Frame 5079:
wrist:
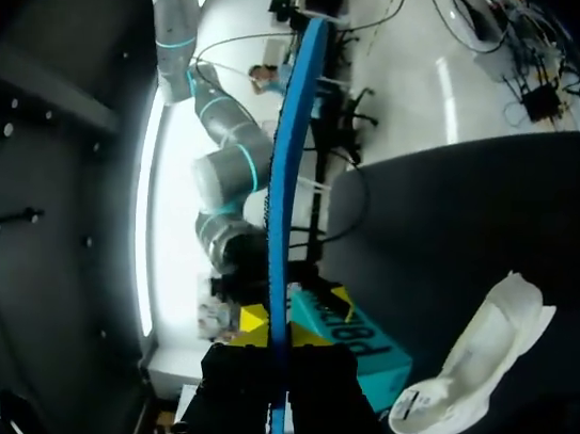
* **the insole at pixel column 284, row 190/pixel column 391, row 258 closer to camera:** insole at pixel column 284, row 190
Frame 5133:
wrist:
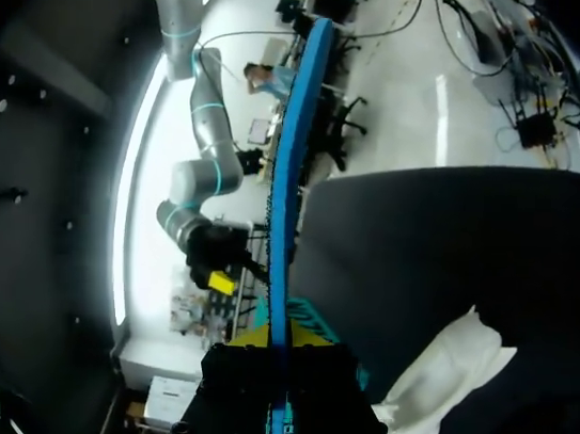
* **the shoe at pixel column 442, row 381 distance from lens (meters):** 0.14
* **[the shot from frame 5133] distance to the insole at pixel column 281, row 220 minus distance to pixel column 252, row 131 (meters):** -2.67
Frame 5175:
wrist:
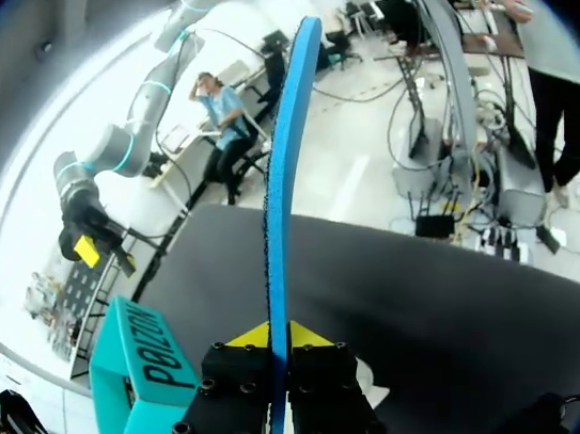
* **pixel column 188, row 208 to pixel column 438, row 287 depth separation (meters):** 2.64
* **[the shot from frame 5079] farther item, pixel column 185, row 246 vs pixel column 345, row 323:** pixel column 185, row 246
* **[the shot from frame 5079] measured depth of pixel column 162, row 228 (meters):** 2.89
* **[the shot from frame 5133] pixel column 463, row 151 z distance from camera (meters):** 0.90
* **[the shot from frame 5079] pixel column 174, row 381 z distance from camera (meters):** 2.43
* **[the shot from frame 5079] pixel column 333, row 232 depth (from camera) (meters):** 0.82
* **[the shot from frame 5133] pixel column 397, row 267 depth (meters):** 0.36
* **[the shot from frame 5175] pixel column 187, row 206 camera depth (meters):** 2.85
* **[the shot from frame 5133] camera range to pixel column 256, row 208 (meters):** 3.06
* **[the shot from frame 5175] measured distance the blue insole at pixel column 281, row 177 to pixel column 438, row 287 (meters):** 0.27
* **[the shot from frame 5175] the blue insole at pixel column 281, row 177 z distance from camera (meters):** 0.07
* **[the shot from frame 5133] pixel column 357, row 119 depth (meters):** 2.12
